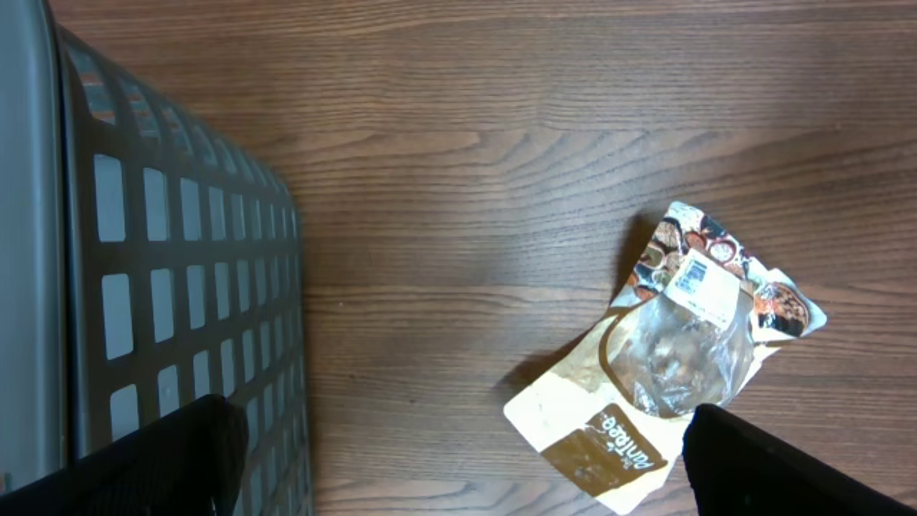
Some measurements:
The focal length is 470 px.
Input: the depth at the snack bag at pixel [705, 313]? Answer in millimeters. Answer in a sentence.
Output: From the lens, the snack bag at pixel [705, 313] is about 324 mm away.
Input: Is the snack bag at pixel [705, 313] rightward of where the gripper currently is? Write 1 for yes and 0 for no.
Output: 1
